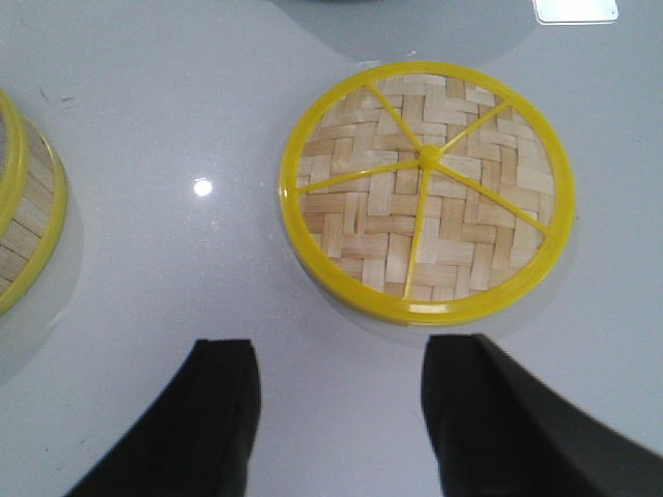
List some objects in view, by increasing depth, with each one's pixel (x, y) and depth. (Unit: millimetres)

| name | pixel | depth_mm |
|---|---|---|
| round bamboo steamer basket | [32, 179] | 360 |
| round bamboo steamer basket | [412, 193] | 362 |

